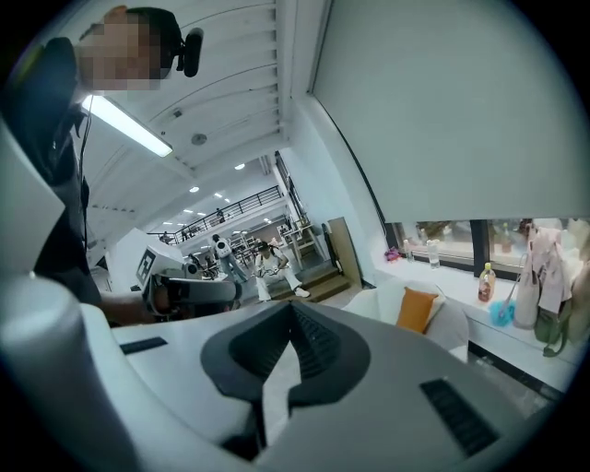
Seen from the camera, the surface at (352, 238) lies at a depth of 167.7 cm.
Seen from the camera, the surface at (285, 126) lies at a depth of 206.0 cm.
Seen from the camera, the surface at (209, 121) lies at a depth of 146.6 cm.
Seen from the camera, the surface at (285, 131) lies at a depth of 219.0 cm.
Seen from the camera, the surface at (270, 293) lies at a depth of 229.9 cm.
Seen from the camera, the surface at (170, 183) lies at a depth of 231.7 cm.
